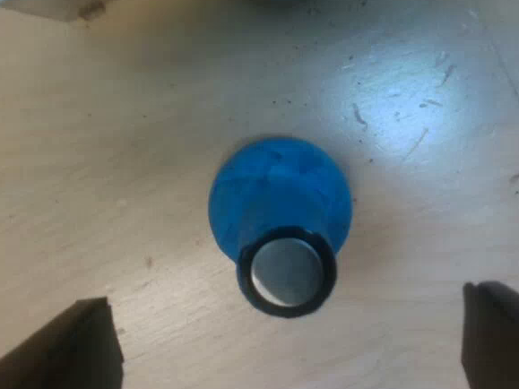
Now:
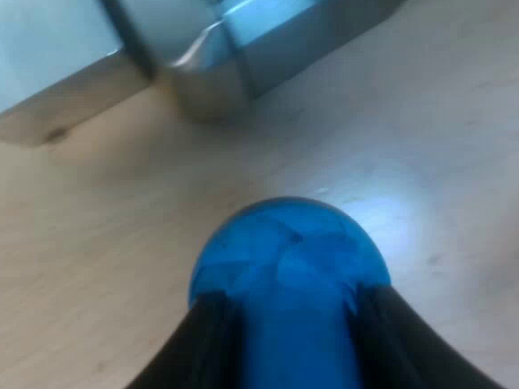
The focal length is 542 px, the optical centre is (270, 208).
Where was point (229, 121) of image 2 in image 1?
[289, 2]
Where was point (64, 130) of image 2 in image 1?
[102, 3]
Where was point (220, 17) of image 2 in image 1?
out of view
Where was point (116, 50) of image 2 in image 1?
out of view
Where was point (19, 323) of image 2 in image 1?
[56, 214]
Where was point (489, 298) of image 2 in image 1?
out of view
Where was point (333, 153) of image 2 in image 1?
[407, 48]
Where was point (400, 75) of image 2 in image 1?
out of view
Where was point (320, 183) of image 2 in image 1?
[389, 82]
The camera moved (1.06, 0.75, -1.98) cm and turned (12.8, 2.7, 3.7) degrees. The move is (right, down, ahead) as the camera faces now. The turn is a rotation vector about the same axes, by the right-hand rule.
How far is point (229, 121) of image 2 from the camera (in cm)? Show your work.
In image 1: (289, 2)
Lens distortion: small
Corrected for the turn = (289, 2) rotated by (-12.8, -2.7, -3.7) degrees = (254, 132)
Disparity in x = 254 - 229 = 25 px
Pixels from centre = 254 - 270 = -16 px
Depth = (focal length * move right - pixels from centre * move ahead) / disparity = (542 * 1.06 - (-16) * (-1.98)) / 25 = (574.52 - 31.68) / 25 = 542.84 / 25 = 21.7 cm
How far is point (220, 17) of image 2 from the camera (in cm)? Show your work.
In image 1: out of view, so can't triangulate
Estimated depth ~ 15.6 cm
